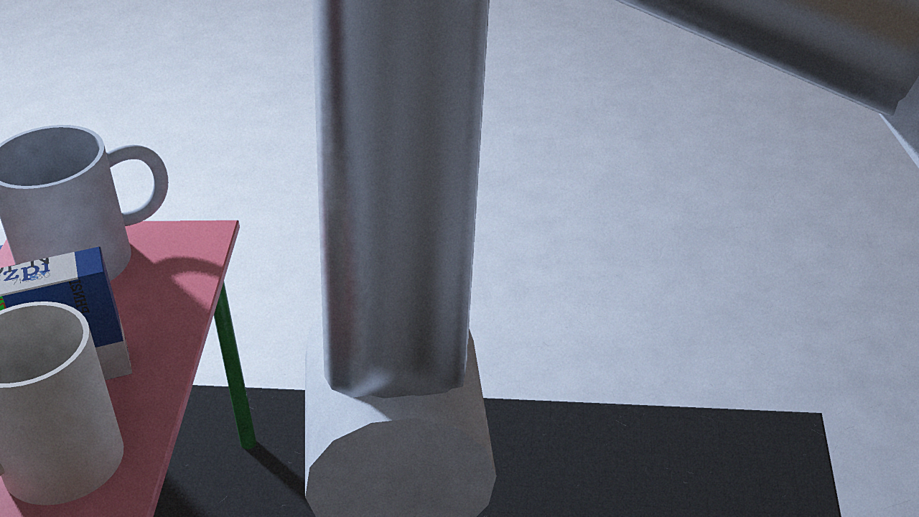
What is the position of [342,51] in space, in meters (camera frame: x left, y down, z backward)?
(0.051, -0.091, -0.529)

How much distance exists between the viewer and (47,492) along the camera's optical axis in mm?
652

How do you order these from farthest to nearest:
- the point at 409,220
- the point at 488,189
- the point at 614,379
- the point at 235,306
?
the point at 488,189 > the point at 235,306 > the point at 614,379 > the point at 409,220

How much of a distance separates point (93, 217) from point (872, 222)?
5.923 ft

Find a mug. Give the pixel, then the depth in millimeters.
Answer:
[72, 199], 763 millimeters

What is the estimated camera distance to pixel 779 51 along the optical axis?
519 millimetres

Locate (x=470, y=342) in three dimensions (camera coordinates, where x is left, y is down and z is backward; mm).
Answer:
(-7, 51, -731)

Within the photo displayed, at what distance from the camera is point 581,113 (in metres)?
2.625

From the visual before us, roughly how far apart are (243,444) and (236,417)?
1.17 inches

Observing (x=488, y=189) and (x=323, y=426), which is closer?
(x=323, y=426)

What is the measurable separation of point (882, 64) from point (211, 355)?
1.665 metres

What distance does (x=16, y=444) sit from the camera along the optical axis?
0.630 metres

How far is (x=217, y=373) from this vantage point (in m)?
2.011

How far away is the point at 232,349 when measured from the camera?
0.894 metres

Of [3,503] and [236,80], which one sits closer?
[3,503]

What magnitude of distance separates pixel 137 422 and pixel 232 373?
0.202 m

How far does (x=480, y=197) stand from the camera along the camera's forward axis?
7.839 feet

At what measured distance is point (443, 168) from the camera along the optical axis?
0.564 meters
